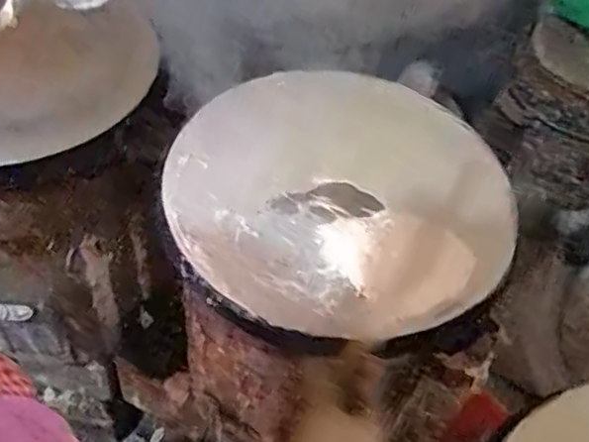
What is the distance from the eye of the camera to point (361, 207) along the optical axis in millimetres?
671

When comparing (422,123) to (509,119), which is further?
(509,119)

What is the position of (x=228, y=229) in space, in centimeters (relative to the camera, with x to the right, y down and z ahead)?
(-6.7, 0.9, 64.4)

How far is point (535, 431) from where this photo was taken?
1.769 ft

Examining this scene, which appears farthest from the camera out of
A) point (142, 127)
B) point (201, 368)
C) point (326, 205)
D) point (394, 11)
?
point (394, 11)

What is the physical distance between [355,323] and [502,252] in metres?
0.174

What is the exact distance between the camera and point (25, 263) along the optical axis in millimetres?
825

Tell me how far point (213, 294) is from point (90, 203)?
0.257m

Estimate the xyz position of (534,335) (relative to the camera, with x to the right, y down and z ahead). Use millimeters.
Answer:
(520, 249, 1416)

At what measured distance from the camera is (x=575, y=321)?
138.9 centimetres

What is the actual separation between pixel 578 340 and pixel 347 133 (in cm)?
87.0

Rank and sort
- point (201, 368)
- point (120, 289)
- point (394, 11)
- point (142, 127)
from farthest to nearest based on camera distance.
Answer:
1. point (394, 11)
2. point (120, 289)
3. point (201, 368)
4. point (142, 127)

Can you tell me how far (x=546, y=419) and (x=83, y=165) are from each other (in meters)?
0.530

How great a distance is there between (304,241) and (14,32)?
0.418 metres

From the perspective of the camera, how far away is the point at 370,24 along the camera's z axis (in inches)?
62.76

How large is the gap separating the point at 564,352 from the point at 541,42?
2.132 ft

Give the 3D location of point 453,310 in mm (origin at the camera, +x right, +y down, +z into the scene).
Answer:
(155, 87, 631)

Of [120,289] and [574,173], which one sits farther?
[574,173]

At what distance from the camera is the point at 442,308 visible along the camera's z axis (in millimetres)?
628

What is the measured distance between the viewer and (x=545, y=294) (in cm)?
143.9

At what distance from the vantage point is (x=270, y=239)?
63.7cm

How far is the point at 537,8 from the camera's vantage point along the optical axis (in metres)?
1.321

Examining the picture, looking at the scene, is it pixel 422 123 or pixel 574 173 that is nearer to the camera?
pixel 422 123
